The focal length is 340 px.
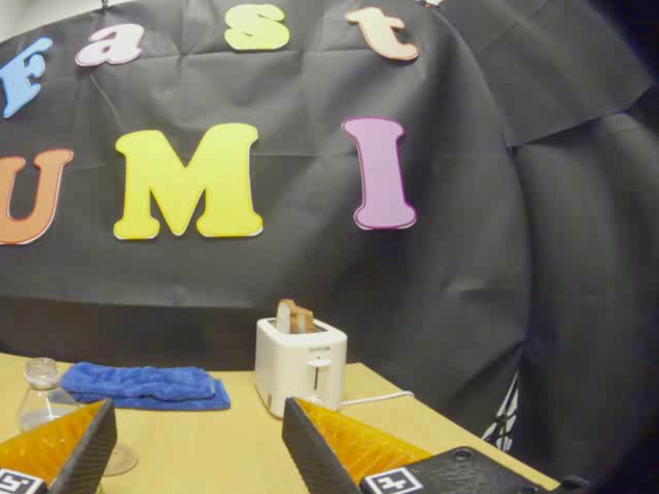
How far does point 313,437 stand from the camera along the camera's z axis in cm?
10.4

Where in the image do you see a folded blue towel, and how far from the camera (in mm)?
(144,385), 479 mm

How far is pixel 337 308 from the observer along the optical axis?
717 millimetres

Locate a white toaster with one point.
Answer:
(303, 362)

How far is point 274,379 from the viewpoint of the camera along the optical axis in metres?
0.491

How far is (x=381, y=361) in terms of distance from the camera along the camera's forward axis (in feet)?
2.382

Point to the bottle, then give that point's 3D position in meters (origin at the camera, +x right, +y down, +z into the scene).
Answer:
(42, 395), at (-0.209, 0.137, 0.161)

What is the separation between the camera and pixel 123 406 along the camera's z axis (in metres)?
0.427

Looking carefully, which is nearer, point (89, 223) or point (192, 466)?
point (192, 466)

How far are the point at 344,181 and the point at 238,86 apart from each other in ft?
1.298

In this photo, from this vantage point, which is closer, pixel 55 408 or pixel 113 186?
pixel 55 408

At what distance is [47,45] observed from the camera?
27.04 inches

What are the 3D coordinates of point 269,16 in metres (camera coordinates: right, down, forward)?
(-0.095, -0.835, 0.822)

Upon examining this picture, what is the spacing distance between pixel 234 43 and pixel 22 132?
73.5 cm

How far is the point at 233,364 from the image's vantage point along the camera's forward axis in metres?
0.669

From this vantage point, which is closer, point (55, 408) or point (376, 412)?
point (55, 408)

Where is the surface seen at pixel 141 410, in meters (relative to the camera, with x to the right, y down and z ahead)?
(-0.296, 0.326, 0.439)

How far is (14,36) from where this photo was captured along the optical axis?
65.5cm

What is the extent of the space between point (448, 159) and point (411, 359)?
0.529m

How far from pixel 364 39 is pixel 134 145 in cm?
76.6

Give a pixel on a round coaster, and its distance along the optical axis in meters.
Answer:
(121, 460), 0.281 meters
